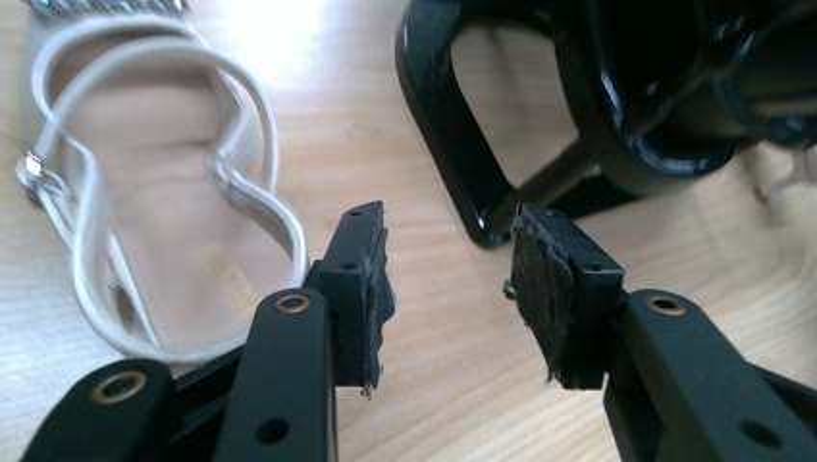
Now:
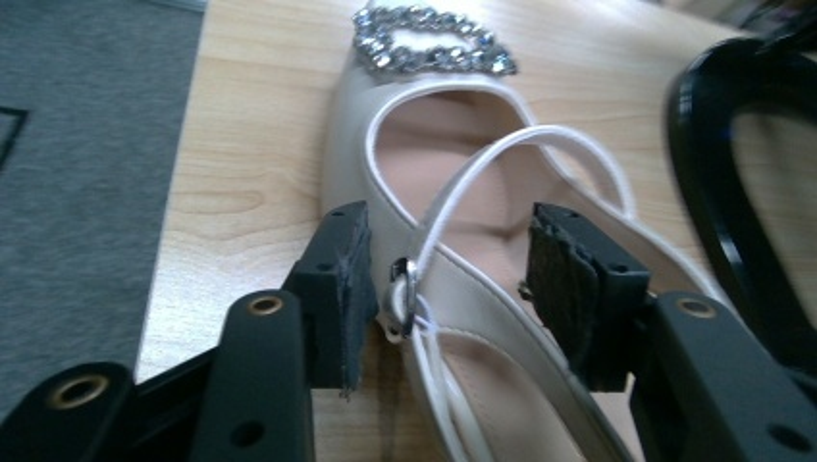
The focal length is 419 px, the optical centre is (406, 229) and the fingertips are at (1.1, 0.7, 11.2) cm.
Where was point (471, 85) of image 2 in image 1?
[139, 24]
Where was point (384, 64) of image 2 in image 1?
[42, 9]
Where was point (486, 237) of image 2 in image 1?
[190, 147]
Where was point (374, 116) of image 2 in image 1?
[39, 57]
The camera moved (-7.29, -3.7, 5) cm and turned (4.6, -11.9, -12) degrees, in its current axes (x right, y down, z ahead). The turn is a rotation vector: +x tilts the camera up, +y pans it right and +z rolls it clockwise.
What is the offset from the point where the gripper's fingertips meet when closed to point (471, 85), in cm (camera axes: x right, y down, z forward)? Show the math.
In image 1: (139, 24)
Lens distortion: small
With the camera's turn undone = (139, 24) rotated by (-4.6, 11.9, 12) degrees = (292, 44)
Shift in x = 292 - 471 = -179 px
Pixels from centre = 292 - 406 = -114 px
Depth = (focal length * move right - pixels from centre * move ahead) / shift = (419 * (-7.29) - (-114) * 5) / (-179) = (-3054.51 - (-570)) / (-179) = -2484.51 / (-179) = 13.9 cm
Right of the camera = (x - centre x) * depth / focal length = (471 - 406) * 13.9 / 419 = 2.2 cm
Down from the camera = (y - centre y) * depth / focal length = (85 - 229) * 13.9 / 419 = -4.8 cm
Offset = (right, down, depth) - fingertips = (2.2, -4.8, 13.9) - (1.1, 0.7, 11.2) = (1.1, -5.5, 2.7) cm
Is that point where the fingertips would close? no
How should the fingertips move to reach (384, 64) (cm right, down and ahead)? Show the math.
In image 1: (42, 9)
Lens distortion: small
With the camera's turn undone = (42, 9) rotated by (-4.6, 11.9, 12) degrees = (222, 24)
Shift in x = 222 - 384 = -162 px
Pixels from centre = 222 - 406 = -184 px
Depth = (focal length * move right - pixels from centre * move ahead) / shift = (419 * (-7.29) - (-184) * 5) / (-162) = (-3054.51 - (-920)) / (-162) = -2134.51 / (-162) = 13.2 cm
Right of the camera = (x - centre x) * depth / focal length = (384 - 406) * 13.2 / 419 = -0.7 cm
Down from the camera = (y - centre y) * depth / focal length = (64 - 229) * 13.2 / 419 = -5.2 cm
Offset = (right, down, depth) - fingertips = (-0.7, -5.2, 13.2) - (1.1, 0.7, 11.2) = (-1.8, -5.9, 2.0) cm
Is that point where the fingertips would close? no
